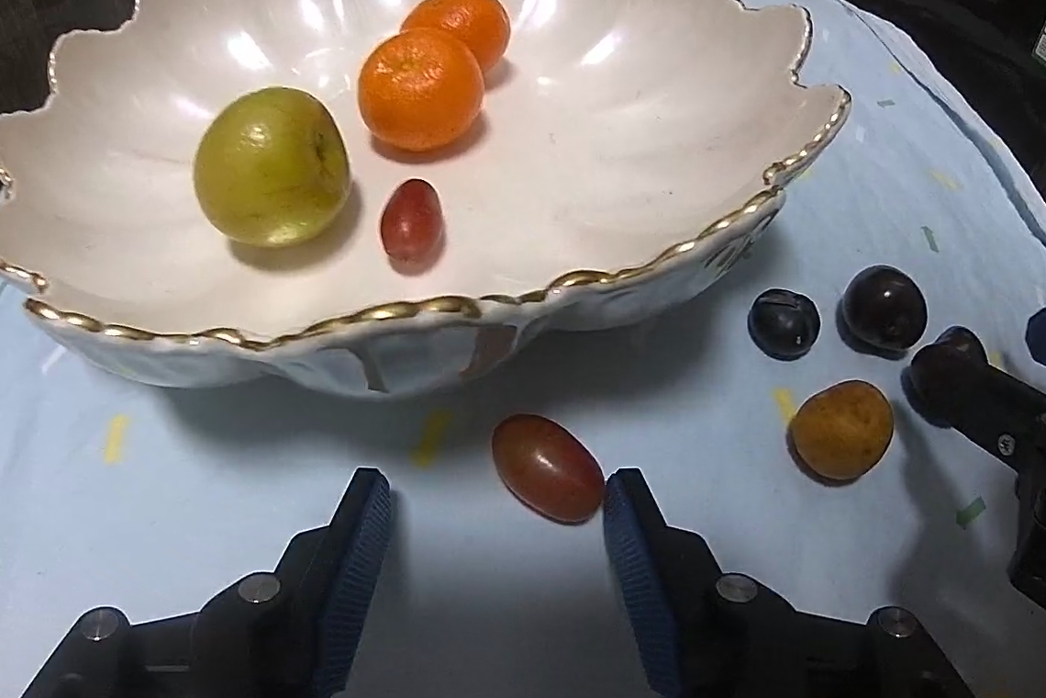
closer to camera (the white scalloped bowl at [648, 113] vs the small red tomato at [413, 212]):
small red tomato
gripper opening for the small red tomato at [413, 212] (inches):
0.7
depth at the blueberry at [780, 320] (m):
0.147
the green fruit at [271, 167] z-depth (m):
0.137
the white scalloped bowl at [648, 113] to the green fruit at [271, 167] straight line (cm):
14.1
